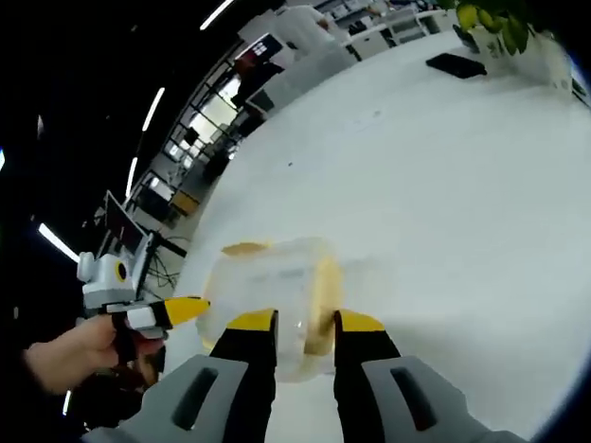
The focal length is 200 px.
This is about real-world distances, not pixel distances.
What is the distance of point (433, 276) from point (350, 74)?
74.9 cm

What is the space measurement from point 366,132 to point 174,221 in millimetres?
5600

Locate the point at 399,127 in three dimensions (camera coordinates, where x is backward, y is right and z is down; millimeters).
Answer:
(-254, 158, -146)

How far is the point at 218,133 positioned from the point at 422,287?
5.828 metres

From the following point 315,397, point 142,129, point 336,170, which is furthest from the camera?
point 142,129

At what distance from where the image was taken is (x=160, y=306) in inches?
6.48

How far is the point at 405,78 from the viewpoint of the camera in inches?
12.71

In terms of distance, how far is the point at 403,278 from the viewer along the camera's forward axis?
0.149 m

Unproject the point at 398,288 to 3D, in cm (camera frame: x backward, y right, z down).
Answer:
(-14.8, 8.7, 5.7)

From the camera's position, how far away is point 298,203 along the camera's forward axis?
1.045 ft

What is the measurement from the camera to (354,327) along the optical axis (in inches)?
3.38

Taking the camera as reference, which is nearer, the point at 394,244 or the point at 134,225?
the point at 394,244

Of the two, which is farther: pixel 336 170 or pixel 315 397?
pixel 336 170

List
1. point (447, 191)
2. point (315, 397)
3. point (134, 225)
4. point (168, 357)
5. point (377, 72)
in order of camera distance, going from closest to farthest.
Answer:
point (315, 397) < point (447, 191) < point (168, 357) < point (377, 72) < point (134, 225)

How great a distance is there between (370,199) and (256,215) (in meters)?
0.246

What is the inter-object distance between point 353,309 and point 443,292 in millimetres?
83

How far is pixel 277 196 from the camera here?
1.252ft

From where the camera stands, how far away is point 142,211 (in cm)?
437.0

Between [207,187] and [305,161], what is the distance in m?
5.075

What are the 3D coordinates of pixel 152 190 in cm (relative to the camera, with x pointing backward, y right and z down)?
(-457.6, -401.8, -87.9)

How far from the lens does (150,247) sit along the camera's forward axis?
557mm

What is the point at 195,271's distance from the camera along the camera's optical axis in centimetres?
49.3
